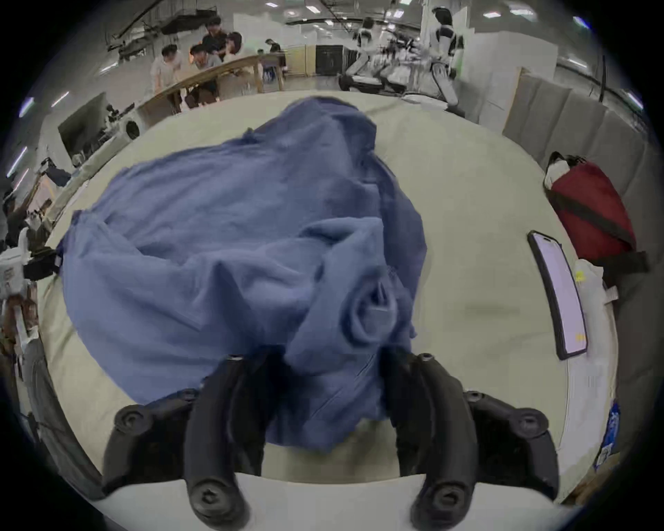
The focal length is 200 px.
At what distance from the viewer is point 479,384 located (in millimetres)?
87

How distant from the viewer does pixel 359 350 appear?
85 millimetres

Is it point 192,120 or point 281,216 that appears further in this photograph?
point 192,120

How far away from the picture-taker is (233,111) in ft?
1.386

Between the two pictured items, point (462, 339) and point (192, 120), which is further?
point (192, 120)

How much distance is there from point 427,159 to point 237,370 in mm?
306

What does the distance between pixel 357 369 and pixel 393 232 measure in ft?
0.328

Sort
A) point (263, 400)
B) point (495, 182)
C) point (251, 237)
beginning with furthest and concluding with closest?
1. point (495, 182)
2. point (251, 237)
3. point (263, 400)

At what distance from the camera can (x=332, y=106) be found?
8.44 inches

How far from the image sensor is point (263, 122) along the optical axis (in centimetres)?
31.3

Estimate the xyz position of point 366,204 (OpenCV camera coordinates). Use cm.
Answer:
(2.7, -4.8, 14.7)

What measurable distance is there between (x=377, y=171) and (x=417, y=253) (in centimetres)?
9.8

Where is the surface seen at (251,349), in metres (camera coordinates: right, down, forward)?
(-0.043, 0.045, 0.093)

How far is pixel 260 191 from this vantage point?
0.570ft

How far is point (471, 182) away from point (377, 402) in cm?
27.8

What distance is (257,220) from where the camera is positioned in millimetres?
153

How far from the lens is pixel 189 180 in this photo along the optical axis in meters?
0.196

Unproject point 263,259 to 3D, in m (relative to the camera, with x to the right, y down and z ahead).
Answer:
(-0.036, -0.003, 0.099)

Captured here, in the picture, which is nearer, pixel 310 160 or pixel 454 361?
pixel 454 361

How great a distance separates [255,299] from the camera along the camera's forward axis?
89 mm

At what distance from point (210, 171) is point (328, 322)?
9.68 inches

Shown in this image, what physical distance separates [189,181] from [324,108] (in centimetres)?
20.3

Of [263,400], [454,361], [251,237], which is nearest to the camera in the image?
[263,400]
